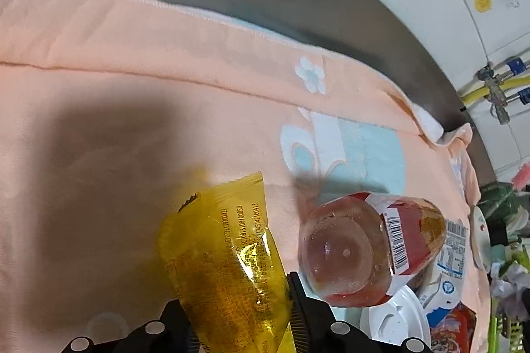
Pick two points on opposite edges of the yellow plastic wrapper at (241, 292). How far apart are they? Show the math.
True span ≈ 4.2 cm
Opposite edges: (183, 307), (286, 282)
Apparent span = √((286 - 183)² + (307 - 282)²) = 106 px
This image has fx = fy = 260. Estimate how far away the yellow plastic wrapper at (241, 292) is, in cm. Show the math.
Distance = focal length × true span / apparent span = 260 × 4.2 / 106 = 10.3 cm
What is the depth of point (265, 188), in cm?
16.6
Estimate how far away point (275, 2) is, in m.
0.173
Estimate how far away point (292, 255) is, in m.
0.163
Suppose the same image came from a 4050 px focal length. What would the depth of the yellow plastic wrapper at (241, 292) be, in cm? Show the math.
Distance = focal length × true span / apparent span = 4050 × 4.2 / 106 = 160.5 cm
